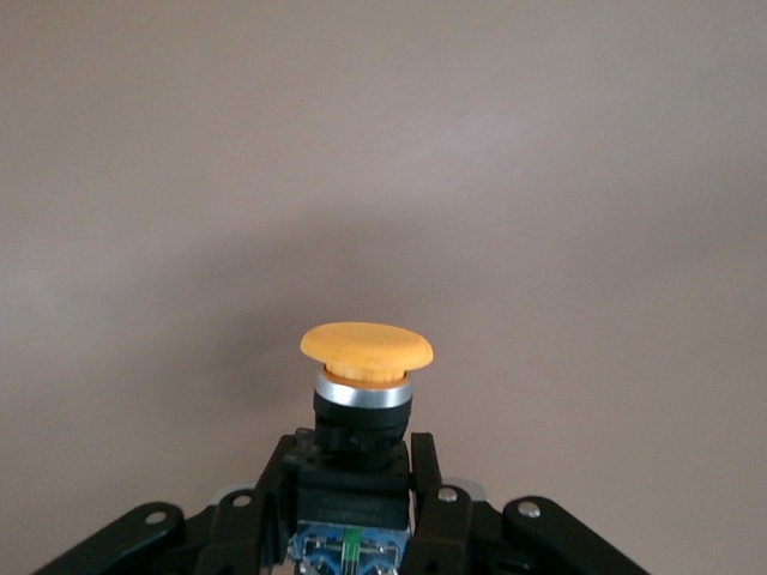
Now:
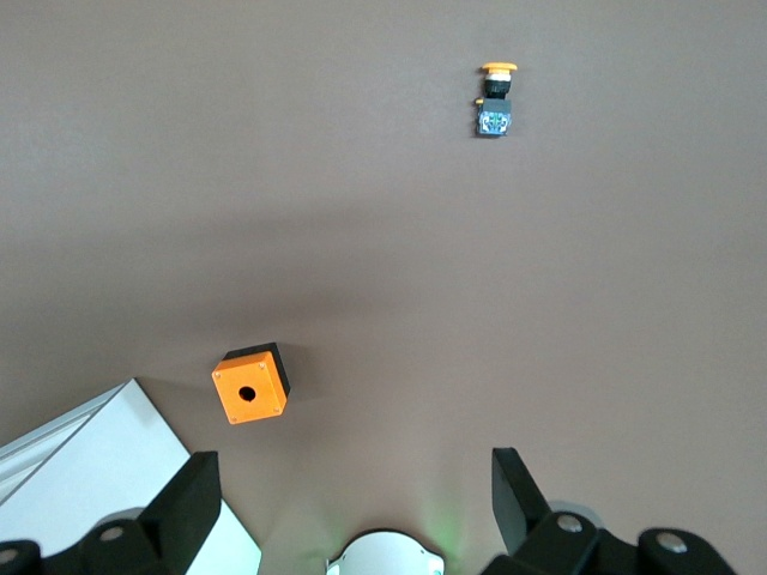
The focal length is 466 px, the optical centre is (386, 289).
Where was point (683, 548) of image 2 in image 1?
on the gripper
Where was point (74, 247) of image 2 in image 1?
[31, 521]
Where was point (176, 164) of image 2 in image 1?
[147, 389]
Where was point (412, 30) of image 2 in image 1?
[440, 144]
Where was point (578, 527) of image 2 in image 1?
on the gripper
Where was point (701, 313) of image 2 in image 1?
out of view
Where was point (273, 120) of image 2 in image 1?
[268, 305]
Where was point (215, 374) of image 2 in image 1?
out of view
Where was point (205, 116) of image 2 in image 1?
[174, 319]
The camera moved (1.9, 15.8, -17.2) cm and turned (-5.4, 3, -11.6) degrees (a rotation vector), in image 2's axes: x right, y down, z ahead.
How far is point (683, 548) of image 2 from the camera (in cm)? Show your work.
Same point in image 1: it moves with the camera, so can't triangulate
Depth ≈ 9.2 cm
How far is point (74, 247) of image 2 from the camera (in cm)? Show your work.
Same point in image 1: (31, 521)
Lens distortion: small
Corrected for the turn = (31, 521) rotated by (5.4, -3, 11.6) degrees = (-32, 400)
Disparity in y = 400 - 247 = 153 px
Pixels from centre = 400 - 289 = 111 px
Depth = (focal length * move down - pixels from centre * move ahead) / disparity = (466 * 15.8 - 111 * (-17.2)) / 153 = (7362.8 - (-1909.2)) / 153 = 9272 / 153 = 60.6 cm
